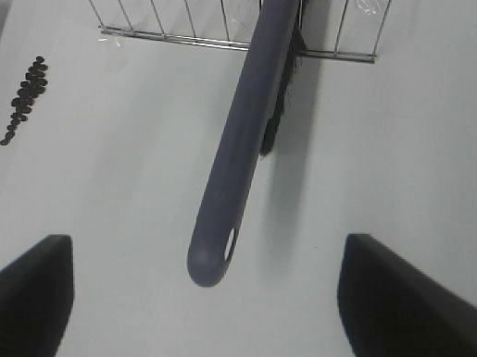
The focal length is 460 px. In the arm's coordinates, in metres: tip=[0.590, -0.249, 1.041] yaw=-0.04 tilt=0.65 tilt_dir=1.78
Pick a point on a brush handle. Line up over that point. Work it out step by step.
Brush handle: at (244, 135)
Where the gripper would land: (262, 270)
Error right in the picture: about -0.004 m
Error up in the picture: about 0.091 m
Picture right, in the arm's axes = (cos(yaw), sin(yaw)) = (cos(-0.04), sin(-0.04)) = (0.999, -0.040)
Picture up, in the arm's axes = (-sin(yaw), cos(yaw)) = (0.040, 0.999)
Move = error right * picture right + error up * picture up = -0.004 * (0.999, -0.040) + 0.091 * (0.040, 0.999) = (0.000, 0.091) m
Target = tip + move = (0.590, -0.249) + (0.000, 0.091) = (0.590, -0.158) m
Length of the move = sqrt(0.000^2 + 0.091^2) = 0.091 m
Lined up to begin with (within 0.02 m)? 0.091 >= 0.02, so no
